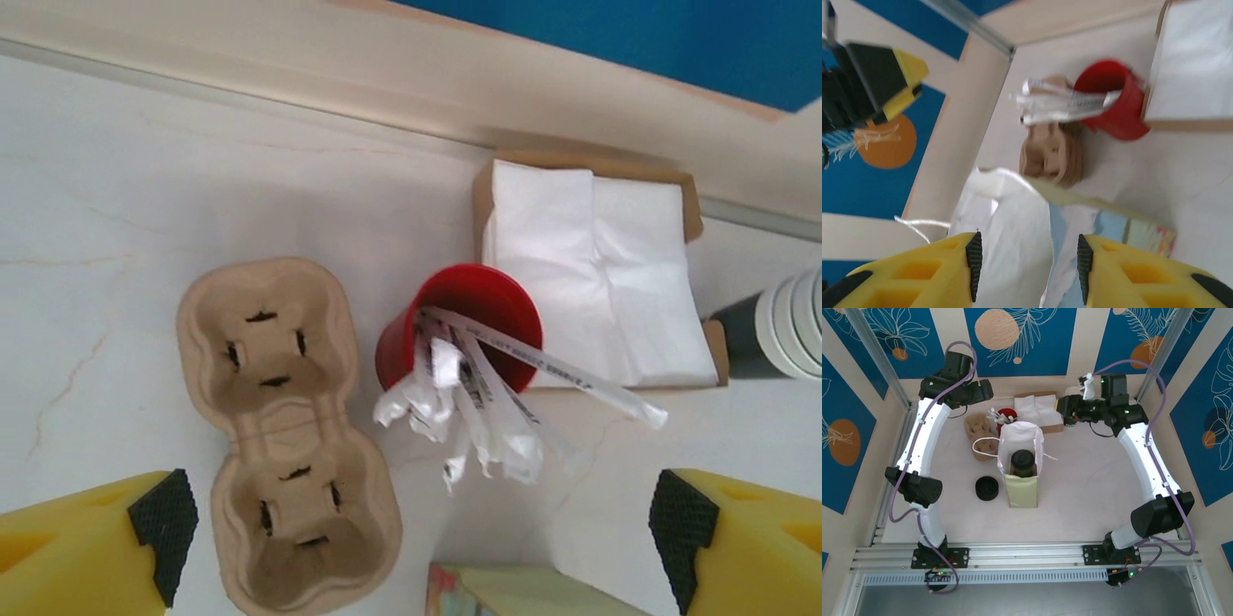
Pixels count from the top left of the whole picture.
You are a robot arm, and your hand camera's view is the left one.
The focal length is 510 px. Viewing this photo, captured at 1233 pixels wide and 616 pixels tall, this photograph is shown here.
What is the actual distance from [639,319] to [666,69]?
206 mm

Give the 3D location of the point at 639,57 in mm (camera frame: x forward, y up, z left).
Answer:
(390, 195, -178)

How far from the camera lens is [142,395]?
0.373m

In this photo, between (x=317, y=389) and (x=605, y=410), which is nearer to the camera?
(x=317, y=389)

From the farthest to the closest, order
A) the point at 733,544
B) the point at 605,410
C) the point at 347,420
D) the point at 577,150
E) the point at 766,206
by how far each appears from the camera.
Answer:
the point at 766,206, the point at 577,150, the point at 605,410, the point at 347,420, the point at 733,544

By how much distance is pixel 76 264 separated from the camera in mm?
385

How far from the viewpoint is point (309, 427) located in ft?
1.010

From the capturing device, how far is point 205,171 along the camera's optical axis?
42.9 cm

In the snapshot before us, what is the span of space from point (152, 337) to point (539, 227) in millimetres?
327

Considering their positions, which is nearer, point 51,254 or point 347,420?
point 347,420

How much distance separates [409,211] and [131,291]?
24.2 cm

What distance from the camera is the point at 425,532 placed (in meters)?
0.398

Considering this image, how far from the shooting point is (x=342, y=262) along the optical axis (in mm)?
438

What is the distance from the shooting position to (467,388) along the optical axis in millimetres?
285

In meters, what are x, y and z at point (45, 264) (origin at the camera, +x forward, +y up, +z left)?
(0.380, 0.033, 0.278)

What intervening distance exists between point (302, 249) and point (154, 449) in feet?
0.629

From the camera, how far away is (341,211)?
44.9 centimetres

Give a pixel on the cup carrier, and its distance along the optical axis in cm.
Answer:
(287, 424), 30.4 cm
